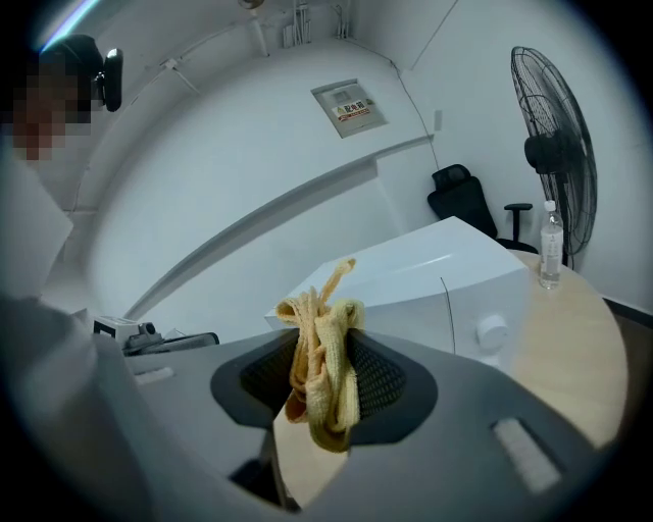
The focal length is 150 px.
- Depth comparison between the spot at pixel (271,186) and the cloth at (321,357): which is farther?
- the spot at pixel (271,186)
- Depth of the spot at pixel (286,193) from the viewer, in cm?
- about 106 cm
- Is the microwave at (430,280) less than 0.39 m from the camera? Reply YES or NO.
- YES
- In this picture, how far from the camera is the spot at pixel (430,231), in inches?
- about 13 in
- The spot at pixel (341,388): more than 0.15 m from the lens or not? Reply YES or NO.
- NO
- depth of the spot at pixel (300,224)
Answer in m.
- about 1.24 m
